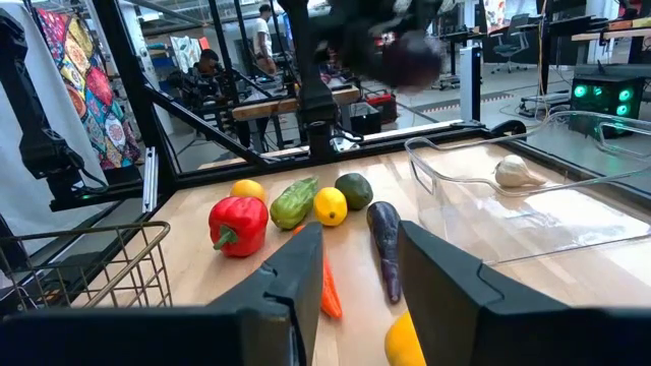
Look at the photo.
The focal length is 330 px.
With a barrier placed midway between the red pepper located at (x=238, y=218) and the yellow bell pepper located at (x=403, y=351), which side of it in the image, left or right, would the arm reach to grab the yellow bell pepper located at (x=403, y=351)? right
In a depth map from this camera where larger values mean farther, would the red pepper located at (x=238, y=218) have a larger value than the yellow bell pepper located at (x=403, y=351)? yes
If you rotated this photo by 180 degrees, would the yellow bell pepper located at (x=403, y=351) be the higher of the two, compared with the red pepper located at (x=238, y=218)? yes
